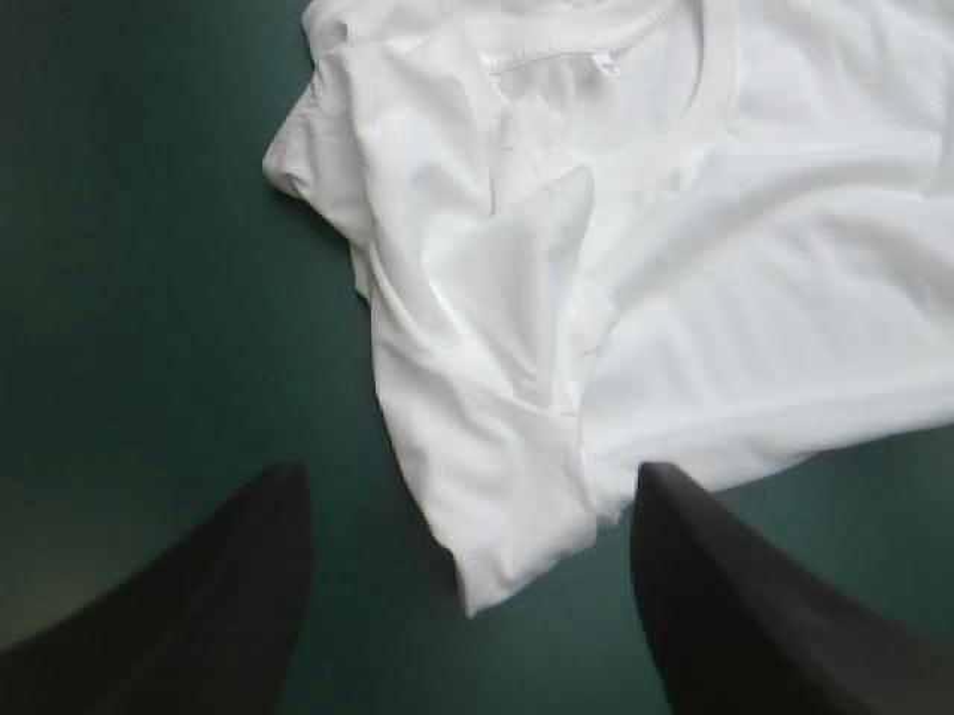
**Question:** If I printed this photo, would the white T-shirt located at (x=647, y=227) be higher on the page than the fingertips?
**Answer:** Yes.

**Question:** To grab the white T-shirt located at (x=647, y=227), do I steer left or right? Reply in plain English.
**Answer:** Easy: right.

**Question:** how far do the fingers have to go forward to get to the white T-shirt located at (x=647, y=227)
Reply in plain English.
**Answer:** 10.9 inches in the pointing direction.

